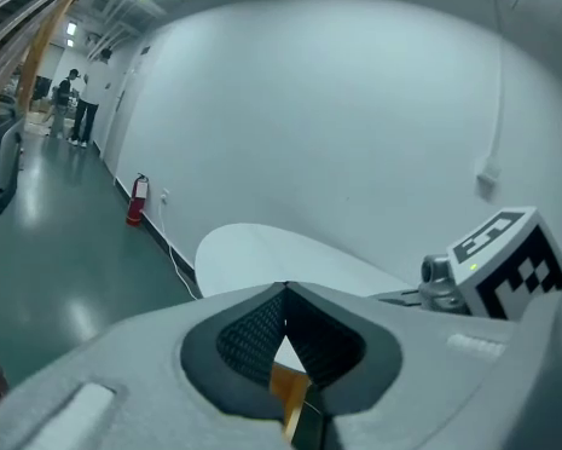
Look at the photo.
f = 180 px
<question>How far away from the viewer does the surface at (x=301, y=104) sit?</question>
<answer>Approx. 78.4 cm</answer>
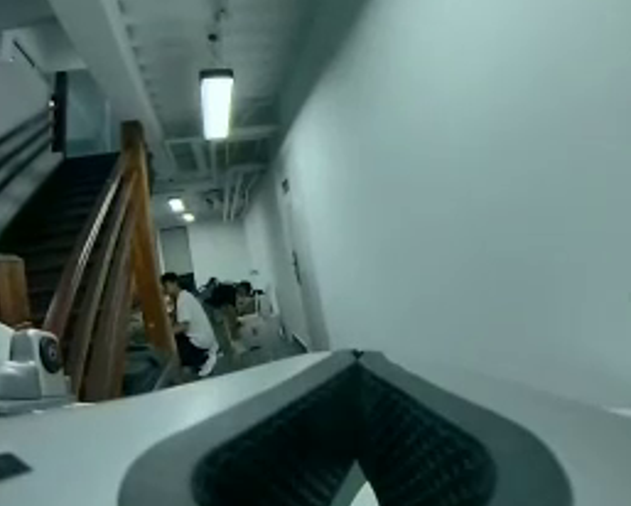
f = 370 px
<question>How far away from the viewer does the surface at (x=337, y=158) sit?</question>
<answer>Approx. 203.9 cm</answer>
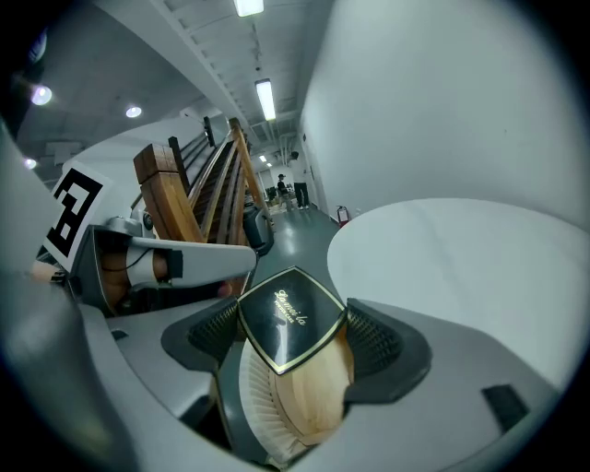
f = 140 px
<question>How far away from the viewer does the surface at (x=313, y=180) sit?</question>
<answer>Approx. 329.4 cm</answer>
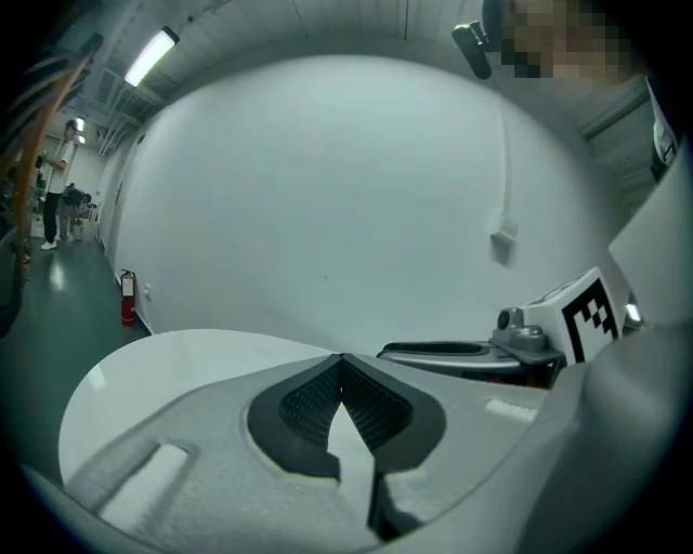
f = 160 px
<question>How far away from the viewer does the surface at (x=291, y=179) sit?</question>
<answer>Approx. 53.2 cm</answer>
